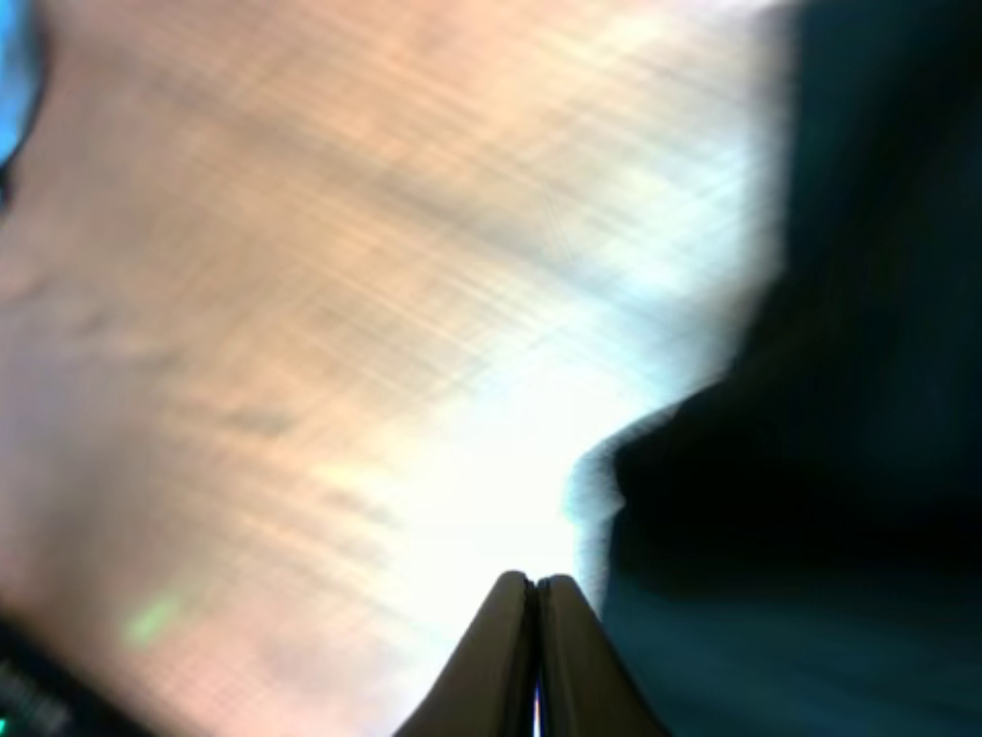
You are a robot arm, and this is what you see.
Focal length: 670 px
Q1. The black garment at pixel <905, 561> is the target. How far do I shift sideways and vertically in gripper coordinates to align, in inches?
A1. The gripper should go 3.4 in to the right and 1.3 in down.

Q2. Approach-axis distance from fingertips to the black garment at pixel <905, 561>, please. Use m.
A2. 0.049 m more.

